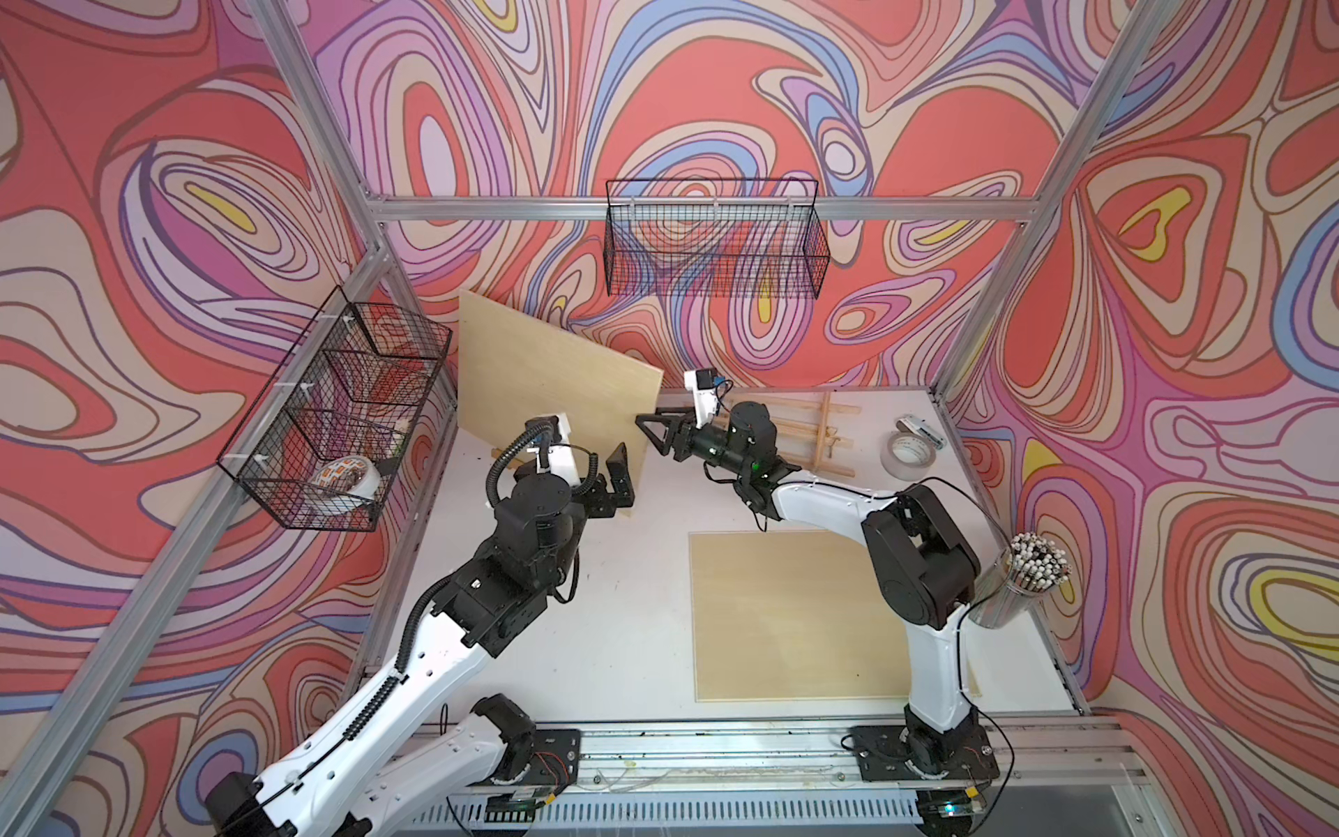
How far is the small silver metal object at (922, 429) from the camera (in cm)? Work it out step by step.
Real span ≈ 10.3 cm
Edges: (899, 418), (944, 440)
Span in pixels = sqrt((944 - 899)^2 + (440 - 418)^2) = 50 px
Focal length ≈ 510 px
Depth = focal length * real span / span in pixels = 510 * 10.3 / 50 = 105.1 cm
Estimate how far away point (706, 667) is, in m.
0.828
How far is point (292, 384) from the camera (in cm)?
70.9
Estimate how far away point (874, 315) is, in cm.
111.8
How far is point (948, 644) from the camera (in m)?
0.573
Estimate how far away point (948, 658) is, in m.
0.583
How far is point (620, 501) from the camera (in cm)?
63.4
